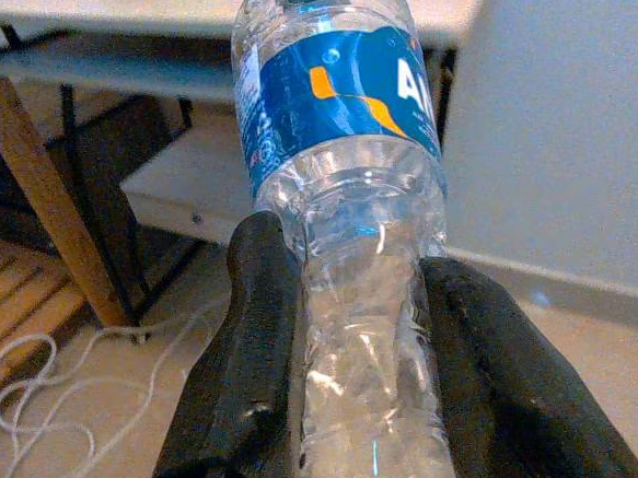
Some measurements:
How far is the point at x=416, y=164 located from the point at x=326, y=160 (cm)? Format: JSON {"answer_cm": 2.3}
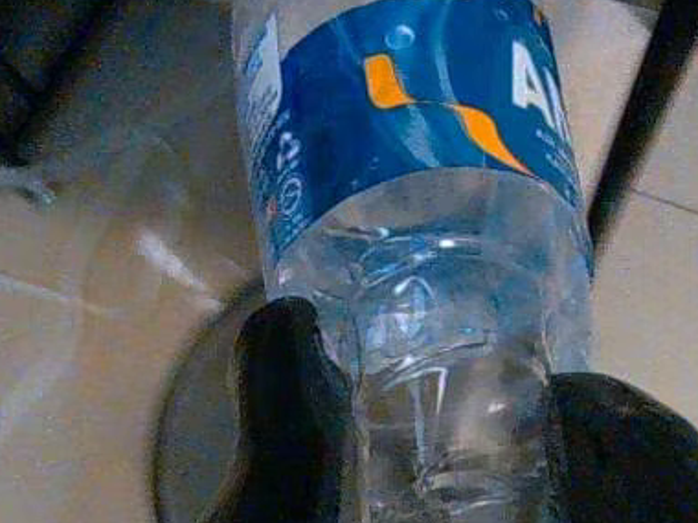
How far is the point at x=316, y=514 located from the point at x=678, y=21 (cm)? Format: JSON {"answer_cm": 29.2}
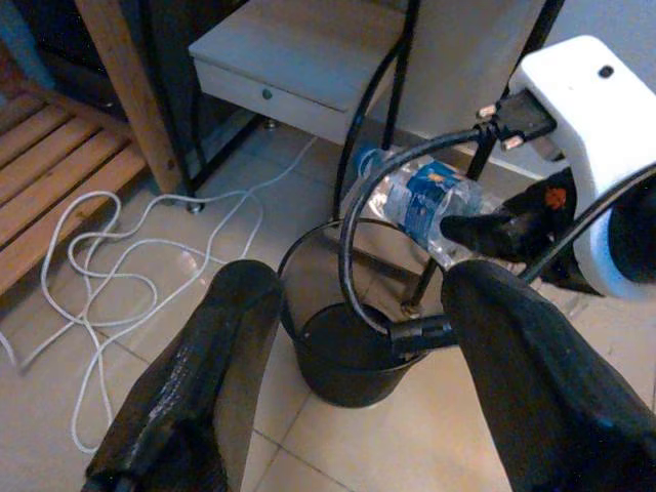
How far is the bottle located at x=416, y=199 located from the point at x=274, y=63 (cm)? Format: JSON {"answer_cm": 54.4}
